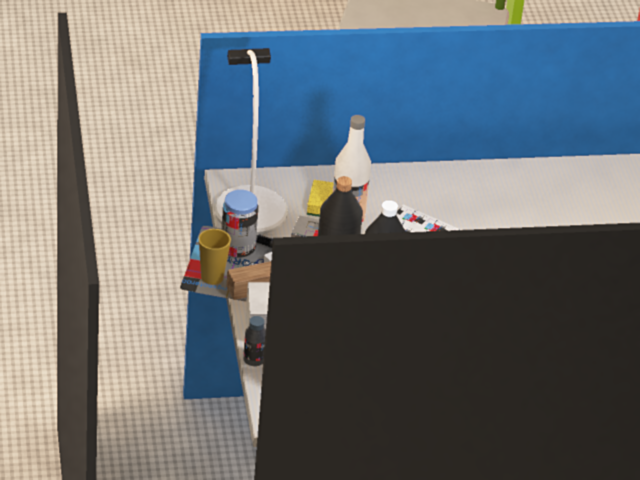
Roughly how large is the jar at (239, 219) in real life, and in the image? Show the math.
Real size ≈ 14.8 cm
Endpoints: (237, 257), (241, 189)
Apparent size = √((241 − 237)² + (257 − 189)²) = 68 px
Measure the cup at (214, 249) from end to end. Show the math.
Real size ≈ 11.6 cm
Endpoints: (214, 229), (214, 284)
Apparent size = 284 − 229 = 55 px
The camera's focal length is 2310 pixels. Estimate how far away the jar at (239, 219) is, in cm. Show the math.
Distance from the camera = focal length × real size / apparent size = 2310 × 14.8 / 68 = 502.8 cm
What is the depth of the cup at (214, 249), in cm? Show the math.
Distance from the camera = focal length × real size / apparent size = 2310 × 11.6 / 55 = 487.2 cm
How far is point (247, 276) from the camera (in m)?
4.824
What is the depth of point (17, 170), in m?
6.388
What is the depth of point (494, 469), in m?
4.540
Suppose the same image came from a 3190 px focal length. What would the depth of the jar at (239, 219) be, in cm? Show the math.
Distance from the camera = focal length × real size / apparent size = 3190 × 14.8 / 68 = 694.3 cm
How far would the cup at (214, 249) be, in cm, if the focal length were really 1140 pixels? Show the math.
Distance from the camera = focal length × real size / apparent size = 1140 × 11.6 / 55 = 240.4 cm
